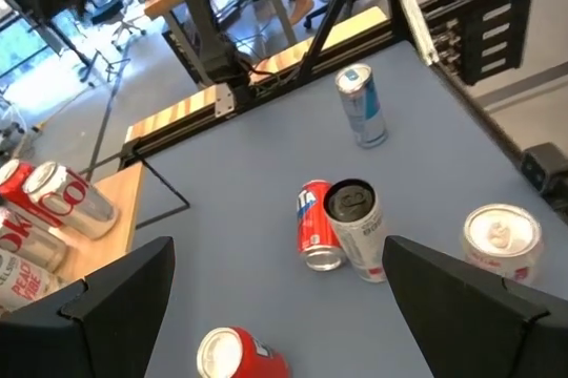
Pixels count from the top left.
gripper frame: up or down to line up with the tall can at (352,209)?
Down.
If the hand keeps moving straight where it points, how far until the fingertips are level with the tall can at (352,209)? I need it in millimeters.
219 millimeters.
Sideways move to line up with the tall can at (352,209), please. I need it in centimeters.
9.5 centimeters to the right.
